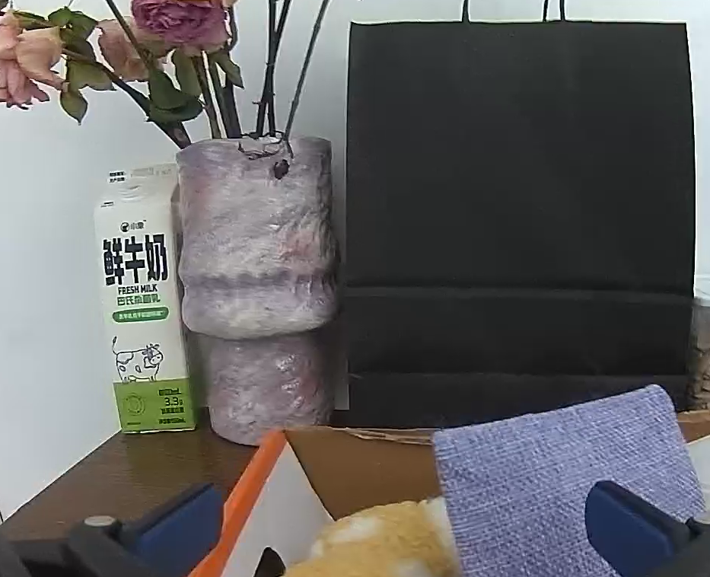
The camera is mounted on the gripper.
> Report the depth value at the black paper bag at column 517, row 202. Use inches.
Looks like 15.1 in.
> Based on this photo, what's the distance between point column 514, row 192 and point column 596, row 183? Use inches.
Roughly 2.4 in.
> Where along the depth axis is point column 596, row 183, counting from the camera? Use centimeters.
It's roughly 36.7 cm from the lens.
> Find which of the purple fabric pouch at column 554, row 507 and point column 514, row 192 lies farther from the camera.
Point column 514, row 192 sits farther back.
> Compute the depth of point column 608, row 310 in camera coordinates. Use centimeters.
Around 37.5 cm.
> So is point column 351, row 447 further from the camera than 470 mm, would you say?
No
